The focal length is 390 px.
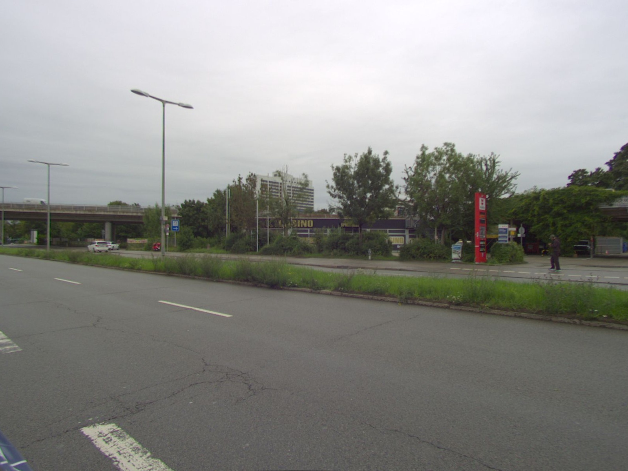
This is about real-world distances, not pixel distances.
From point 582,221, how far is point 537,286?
1382 inches

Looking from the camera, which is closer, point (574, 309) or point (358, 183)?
point (574, 309)

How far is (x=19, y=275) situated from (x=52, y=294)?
806 centimetres

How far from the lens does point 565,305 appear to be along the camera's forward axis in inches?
266

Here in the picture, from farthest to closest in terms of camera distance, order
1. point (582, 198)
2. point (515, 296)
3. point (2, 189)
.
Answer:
point (2, 189)
point (582, 198)
point (515, 296)

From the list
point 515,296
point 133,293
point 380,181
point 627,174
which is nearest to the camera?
point 515,296

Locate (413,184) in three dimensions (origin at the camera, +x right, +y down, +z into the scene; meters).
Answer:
(7.13, -3.56, 28.42)

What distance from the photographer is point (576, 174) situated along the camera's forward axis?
74512 millimetres

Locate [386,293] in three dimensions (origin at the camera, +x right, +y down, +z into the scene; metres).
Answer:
(1.64, 1.27, 8.92)

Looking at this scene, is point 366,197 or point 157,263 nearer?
point 157,263

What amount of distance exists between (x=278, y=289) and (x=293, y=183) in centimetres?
2837

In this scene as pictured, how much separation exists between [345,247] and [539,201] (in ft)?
62.1

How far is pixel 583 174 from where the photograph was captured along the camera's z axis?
73.5 m

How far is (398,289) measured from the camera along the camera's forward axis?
29.0 ft

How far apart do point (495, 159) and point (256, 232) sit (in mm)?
23118

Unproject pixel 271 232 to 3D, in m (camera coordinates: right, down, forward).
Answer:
(-4.60, -0.26, 42.24)

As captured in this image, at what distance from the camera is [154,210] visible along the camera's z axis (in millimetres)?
54610

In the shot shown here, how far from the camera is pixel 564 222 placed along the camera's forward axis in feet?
121

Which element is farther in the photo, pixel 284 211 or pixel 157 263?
pixel 284 211

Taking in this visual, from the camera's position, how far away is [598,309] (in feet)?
21.0

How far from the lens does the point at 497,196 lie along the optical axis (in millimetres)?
26502

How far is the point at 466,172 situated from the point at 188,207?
45.7m

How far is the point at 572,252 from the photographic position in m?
37.5
